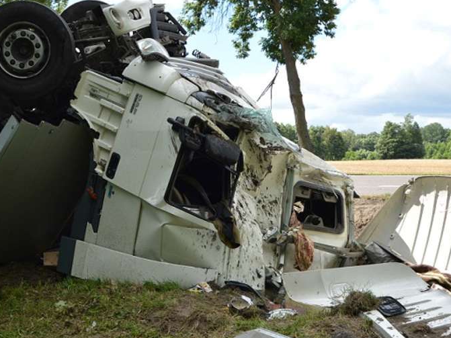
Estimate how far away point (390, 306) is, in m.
4.703
